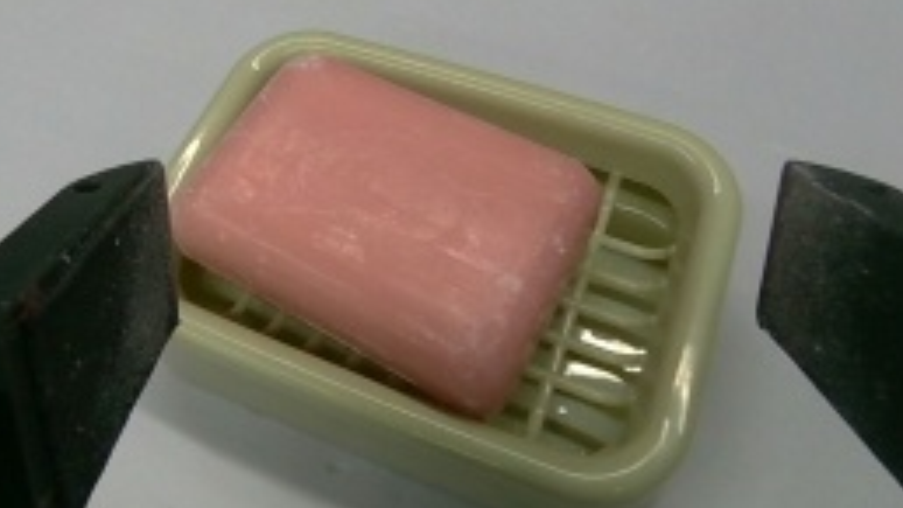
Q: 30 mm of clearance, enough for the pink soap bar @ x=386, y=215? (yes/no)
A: No.
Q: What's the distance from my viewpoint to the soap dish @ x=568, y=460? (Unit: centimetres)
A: 13.4 cm.
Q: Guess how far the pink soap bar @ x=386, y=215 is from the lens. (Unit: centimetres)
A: 14.6 cm.
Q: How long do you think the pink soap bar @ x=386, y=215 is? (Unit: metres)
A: 0.075 m.
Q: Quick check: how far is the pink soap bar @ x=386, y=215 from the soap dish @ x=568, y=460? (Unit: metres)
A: 0.055 m.
